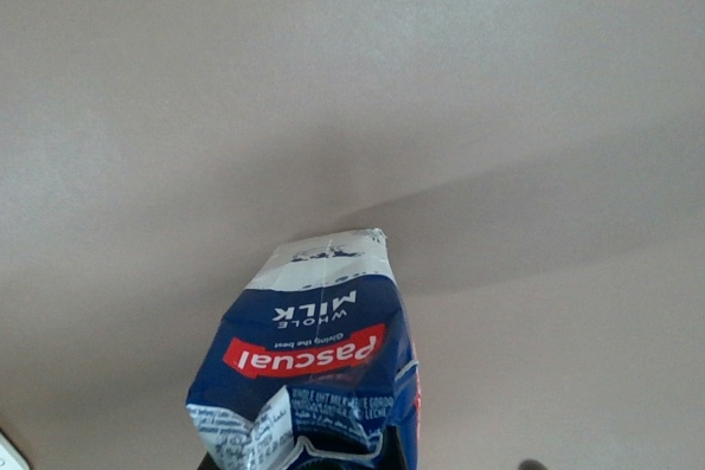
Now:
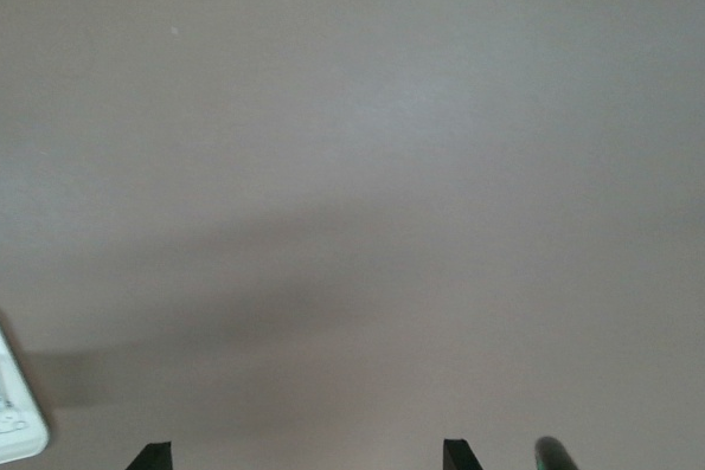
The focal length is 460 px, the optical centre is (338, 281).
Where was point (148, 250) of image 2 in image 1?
[80, 225]
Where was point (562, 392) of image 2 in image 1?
out of view
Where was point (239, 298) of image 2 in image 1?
[223, 278]
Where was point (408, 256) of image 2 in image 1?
[472, 178]
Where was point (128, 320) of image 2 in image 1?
[83, 325]
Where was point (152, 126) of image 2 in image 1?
[27, 26]
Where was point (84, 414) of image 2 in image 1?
[67, 444]
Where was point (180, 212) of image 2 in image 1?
[108, 162]
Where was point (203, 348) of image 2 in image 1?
[189, 351]
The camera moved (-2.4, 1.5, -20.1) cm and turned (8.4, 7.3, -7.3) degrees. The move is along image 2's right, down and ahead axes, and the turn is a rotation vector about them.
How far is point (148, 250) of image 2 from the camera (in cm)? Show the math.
In image 1: (80, 225)
Lens distortion: small
Corrected for the turn = (80, 225) rotated by (-8.4, -7.3, 7.3) degrees = (7, 252)
Disparity in x = 7 - 148 = -141 px
Pixels from centre = 7 - 338 = -331 px
Depth = (focal length * move right - pixels from centre * move ahead) / disparity = (460 * (-2.4) - (-331) * (-20.1)) / (-141) = (-1104 - 6653.1) / (-141) = -7757.1 / (-141) = 55.0 cm
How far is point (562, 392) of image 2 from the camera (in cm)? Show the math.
In image 1: out of view, so can't triangulate
Estimated depth: about 59.4 cm
